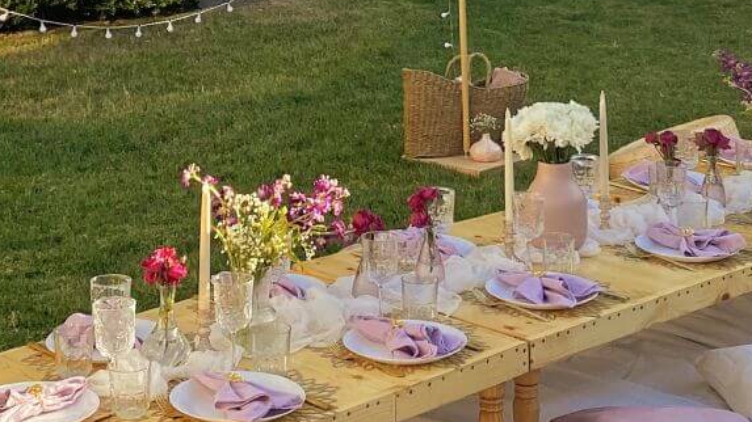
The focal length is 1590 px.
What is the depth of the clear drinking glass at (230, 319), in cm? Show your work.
Edge pixels: (232, 271), (232, 367)
Real size ≈ 26.0 cm
Size in pixels = 367 - 271 = 96 px
Depth = focal length · real size / size in pixels = 1590 · 26.0 / 96 = 430.6 cm
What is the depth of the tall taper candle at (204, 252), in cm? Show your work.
Edge pixels: (205, 182), (203, 324)
Real size ≈ 39.4 cm
Size in pixels = √((205 - 203)² + (324 - 182)²) = 142 px
Depth = focal length · real size / size in pixels = 1590 · 39.4 / 142 = 441.2 cm
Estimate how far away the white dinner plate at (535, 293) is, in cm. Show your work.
Edge pixels: (484, 289), (602, 292)
Real size ≈ 36.1 cm
Size in pixels = √((602 - 484)² + (292 - 289)²) = 118 px
Depth = focal length · real size / size in pixels = 1590 · 36.1 / 118 = 486.4 cm
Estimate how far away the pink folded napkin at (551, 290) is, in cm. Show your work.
Edge pixels: (485, 288), (602, 292)
Real size ≈ 35.8 cm
Size in pixels = √((602 - 485)² + (292 - 288)²) = 117 px
Depth = focal length · real size / size in pixels = 1590 · 35.8 / 117 = 486.5 cm
